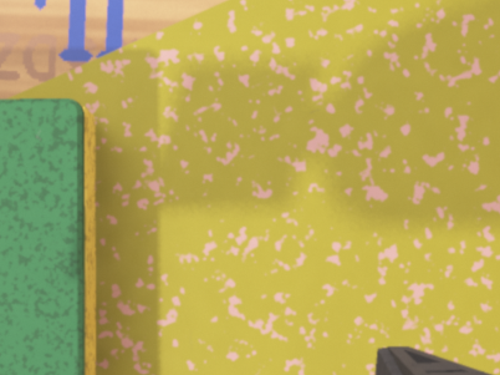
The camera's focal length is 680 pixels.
Side offset from my fingertips to the spot at (281, 199)? Just about 1.2 inches to the right.
What's the depth to the spot at (281, 199)? Estimated at 7.2 inches.
Which direction, up or down in its own view, must the hand go to point right at the spot at (281, 199)? I'd say up.
